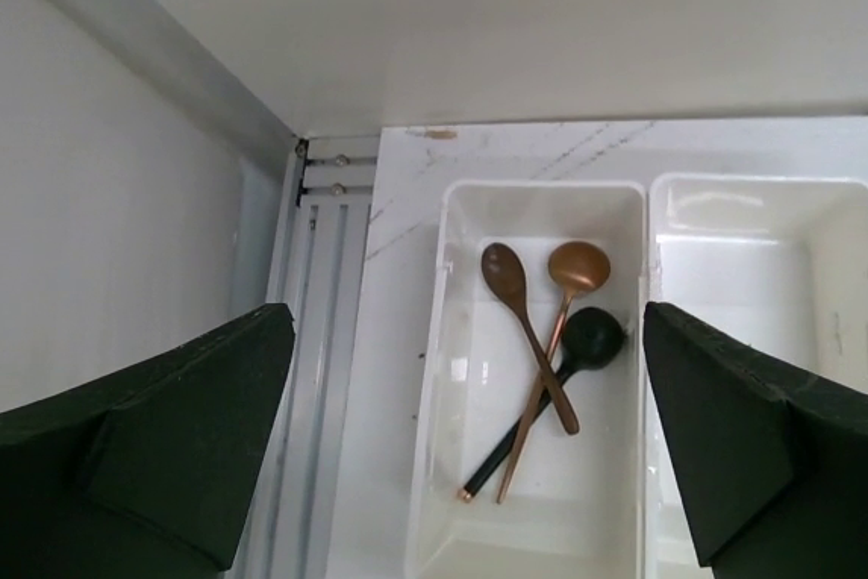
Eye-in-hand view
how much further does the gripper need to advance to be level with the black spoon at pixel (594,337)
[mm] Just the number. 145
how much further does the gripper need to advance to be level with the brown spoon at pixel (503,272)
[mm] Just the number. 204
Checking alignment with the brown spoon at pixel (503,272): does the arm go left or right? right
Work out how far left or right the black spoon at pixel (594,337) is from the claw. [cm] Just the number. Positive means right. 8.6
